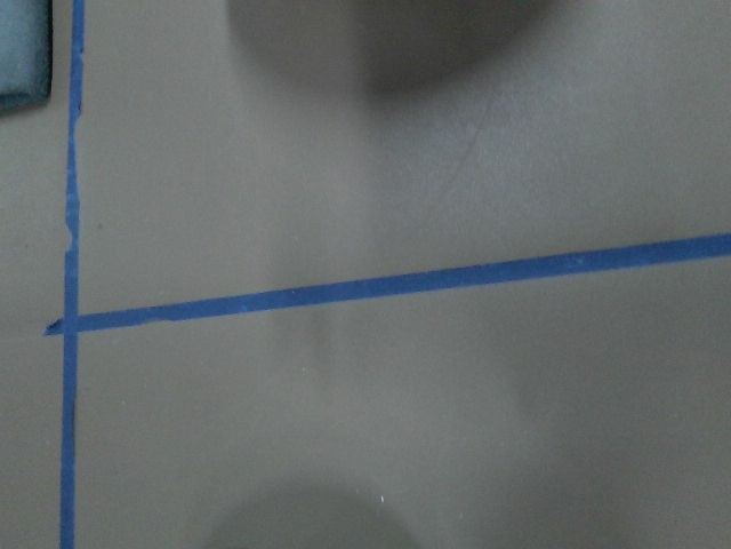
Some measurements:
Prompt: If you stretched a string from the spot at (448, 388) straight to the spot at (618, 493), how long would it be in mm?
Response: Approx. 85 millimeters.

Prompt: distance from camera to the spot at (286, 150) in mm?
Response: Approx. 292 millimeters.

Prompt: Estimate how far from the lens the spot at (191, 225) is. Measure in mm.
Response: Approx. 300 millimeters.

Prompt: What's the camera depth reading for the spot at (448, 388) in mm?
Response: Approx. 253 millimeters.

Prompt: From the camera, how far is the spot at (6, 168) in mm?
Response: Approx. 341 millimeters.

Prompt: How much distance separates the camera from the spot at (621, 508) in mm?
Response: Approx. 228 millimeters.

